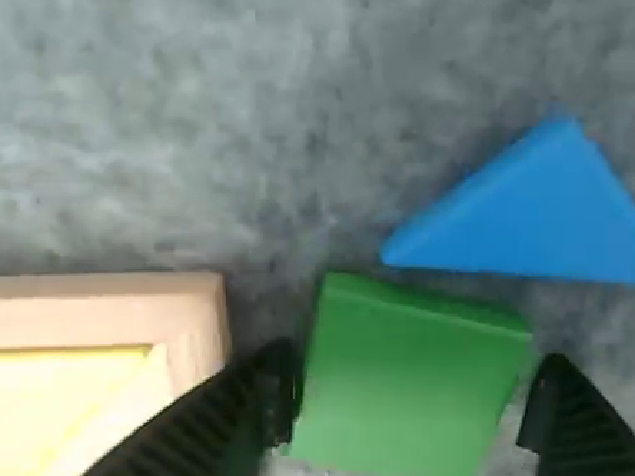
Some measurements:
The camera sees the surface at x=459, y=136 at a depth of ten centimetres.
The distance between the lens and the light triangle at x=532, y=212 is ten centimetres.
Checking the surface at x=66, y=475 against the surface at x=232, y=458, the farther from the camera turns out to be the surface at x=66, y=475.
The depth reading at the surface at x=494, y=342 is eleven centimetres.
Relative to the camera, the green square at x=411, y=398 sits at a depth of eleven centimetres.
